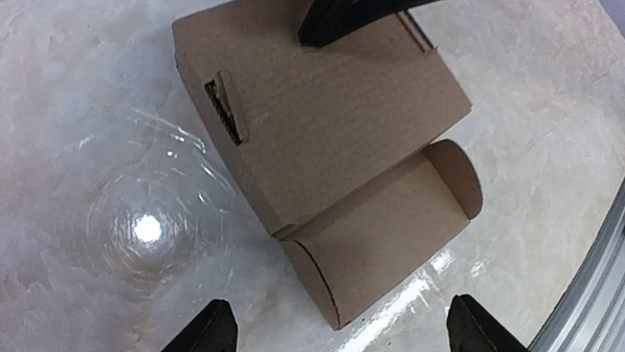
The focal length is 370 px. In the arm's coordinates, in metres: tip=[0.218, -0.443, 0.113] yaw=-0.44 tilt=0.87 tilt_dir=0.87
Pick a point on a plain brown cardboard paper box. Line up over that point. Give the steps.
Plain brown cardboard paper box: pixel (321, 133)
Going straight down, the gripper lands at: (286, 296)
Error right in the picture: about 0.004 m
Error up in the picture: about 0.068 m
Picture right, in the arm's axes = (cos(yaw), sin(yaw)) = (cos(-0.44), sin(-0.44)) = (0.905, -0.426)
Picture up, in the arm's axes = (-sin(yaw), cos(yaw)) = (0.426, 0.905)
Move = error right * picture right + error up * picture up = 0.004 * (0.905, -0.426) + 0.068 * (0.426, 0.905) = (0.033, 0.060) m
New position = tip + move = (0.218, -0.443) + (0.033, 0.060) = (0.251, -0.383) m
Length of the move = sqrt(0.033^2 + 0.060^2) = 0.068 m
Lined up before moving (within 0.02 m)? 0.068 >= 0.02, so no
